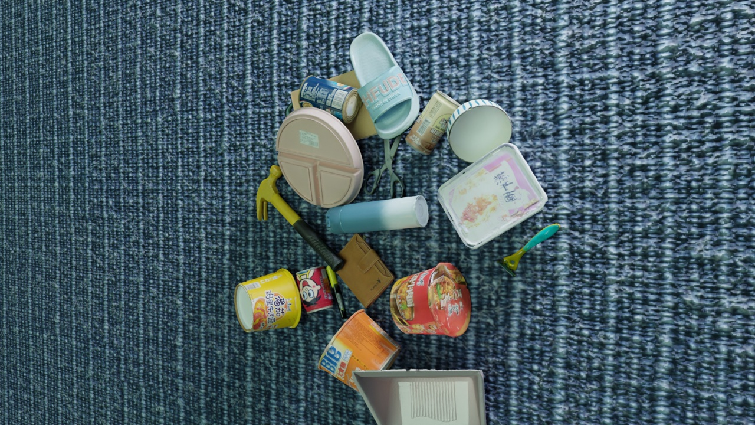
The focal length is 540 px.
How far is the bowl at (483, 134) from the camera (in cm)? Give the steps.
Edges: (449, 144), (505, 111)
True size ~ 12.0 cm
Apparent size = sqrt((505 - 449)**2 + (144 - 111)**2) = 65 px
Depth = focal length * true size / apparent size = 540 * 12.0 / 65 = 99.7 cm
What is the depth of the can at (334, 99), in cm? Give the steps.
Edges: (300, 86), (360, 108)
True size ~ 13.2 cm
Apparent size = sqrt((360 - 300)**2 + (108 - 86)**2) = 64 px
Depth = focal length * true size / apparent size = 540 * 13.2 / 64 = 111.4 cm
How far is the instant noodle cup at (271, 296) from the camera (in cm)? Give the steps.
Edges: (233, 299), (301, 299)
True size ~ 15.0 cm
Apparent size = 301 - 233 = 68 px
Depth = focal length * true size / apparent size = 540 * 15.0 / 68 = 119.1 cm
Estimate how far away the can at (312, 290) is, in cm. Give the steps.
Edges: (311, 267), (320, 310)
True size ~ 9.7 cm
Apparent size = sqrt((320 - 311)**2 + (310 - 267)**2) = 44 px
Depth = focal length * true size / apparent size = 540 * 9.7 / 44 = 119.0 cm
